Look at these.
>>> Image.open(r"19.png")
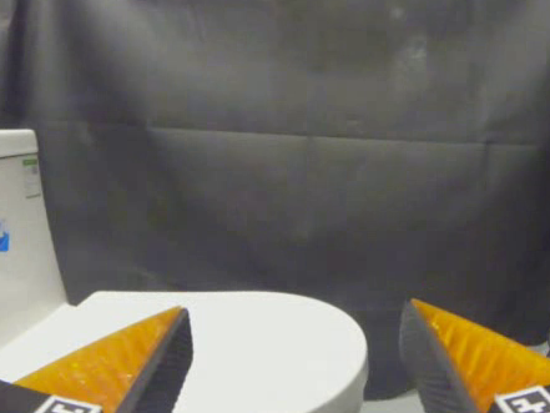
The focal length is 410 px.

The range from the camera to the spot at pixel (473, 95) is 681 mm.
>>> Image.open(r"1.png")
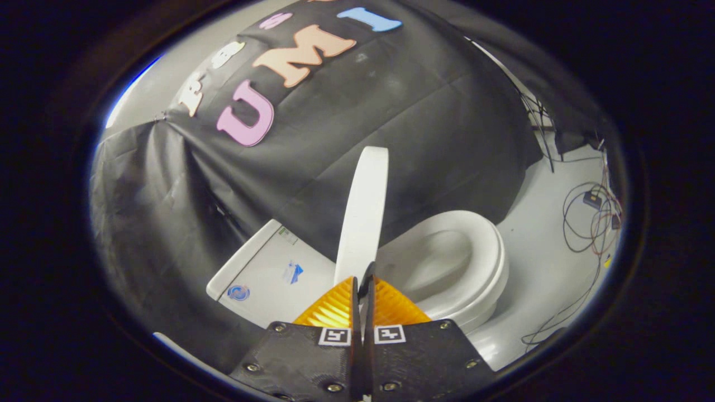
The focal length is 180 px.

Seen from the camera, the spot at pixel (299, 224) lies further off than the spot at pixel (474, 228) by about 511 mm.
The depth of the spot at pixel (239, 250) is 341 mm.
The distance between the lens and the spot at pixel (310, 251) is 533 mm.
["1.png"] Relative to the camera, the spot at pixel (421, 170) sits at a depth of 629 mm.
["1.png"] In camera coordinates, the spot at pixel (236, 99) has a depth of 549 mm.
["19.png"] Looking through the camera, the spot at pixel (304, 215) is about 765 mm away.
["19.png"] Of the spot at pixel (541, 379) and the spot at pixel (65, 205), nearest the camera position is the spot at pixel (541, 379).
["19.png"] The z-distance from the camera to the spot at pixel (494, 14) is 644 mm.
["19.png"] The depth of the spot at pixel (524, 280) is 754 mm.
